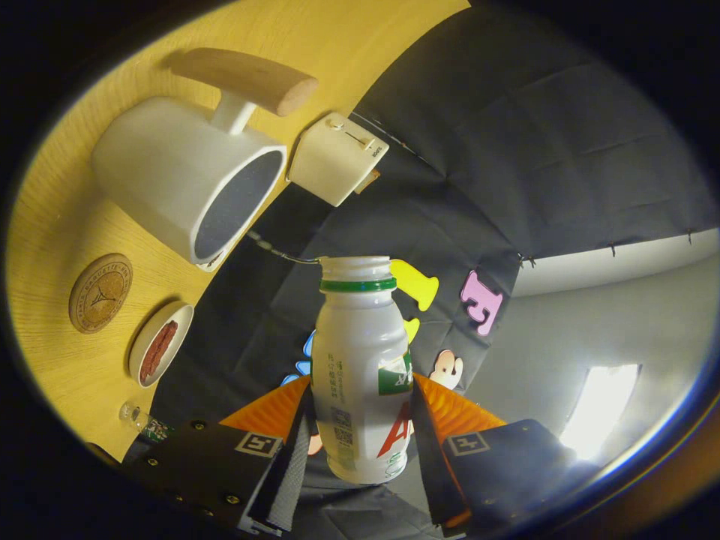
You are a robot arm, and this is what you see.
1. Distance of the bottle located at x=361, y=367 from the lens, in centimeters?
9.6 centimeters
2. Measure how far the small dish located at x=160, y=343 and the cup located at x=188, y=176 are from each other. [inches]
14.7 inches
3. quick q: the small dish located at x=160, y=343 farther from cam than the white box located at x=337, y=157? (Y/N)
N
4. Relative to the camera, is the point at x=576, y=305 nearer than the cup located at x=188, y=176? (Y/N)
N
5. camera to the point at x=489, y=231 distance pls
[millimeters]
947 millimeters
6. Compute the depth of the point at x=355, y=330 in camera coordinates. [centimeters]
10.0 centimeters
